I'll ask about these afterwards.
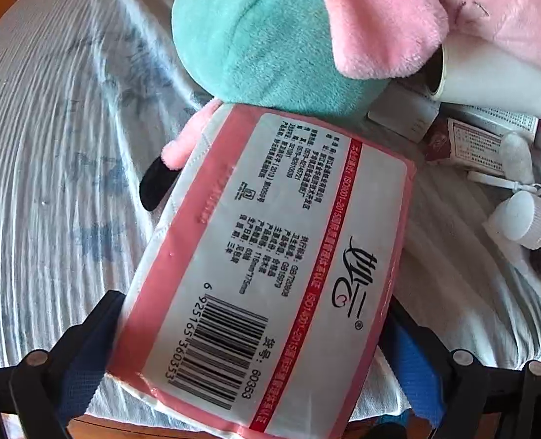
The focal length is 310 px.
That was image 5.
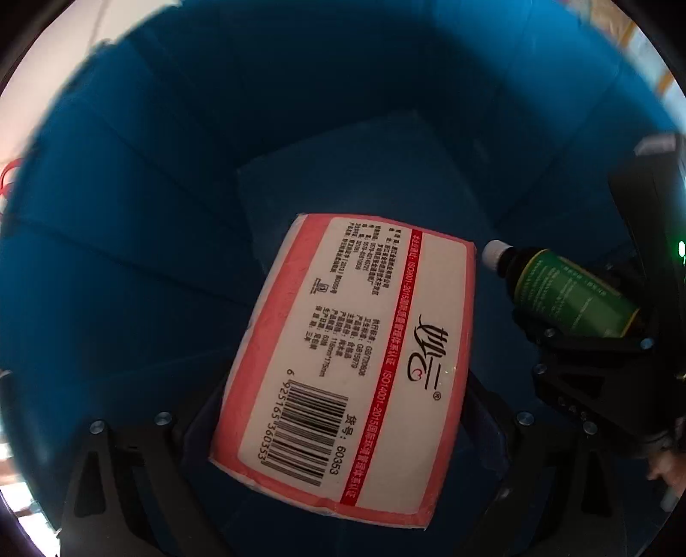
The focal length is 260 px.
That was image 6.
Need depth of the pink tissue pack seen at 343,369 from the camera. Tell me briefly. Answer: 8 centimetres or so.
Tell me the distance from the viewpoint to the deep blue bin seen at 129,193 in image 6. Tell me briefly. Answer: Looks like 13 centimetres.
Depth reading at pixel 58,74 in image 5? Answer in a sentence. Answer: Pixel 58,74 in image 5 sits about 19 centimetres away.
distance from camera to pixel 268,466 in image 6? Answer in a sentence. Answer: The camera is 7 centimetres from pixel 268,466 in image 6.
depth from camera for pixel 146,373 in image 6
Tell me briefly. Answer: Maybe 11 centimetres.
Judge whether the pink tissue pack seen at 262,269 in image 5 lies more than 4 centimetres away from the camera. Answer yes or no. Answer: Yes
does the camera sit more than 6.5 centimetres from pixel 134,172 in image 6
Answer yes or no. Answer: Yes
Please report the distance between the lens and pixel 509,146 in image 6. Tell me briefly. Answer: Somewhere near 21 centimetres.
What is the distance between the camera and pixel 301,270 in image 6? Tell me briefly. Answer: Estimated at 10 centimetres.
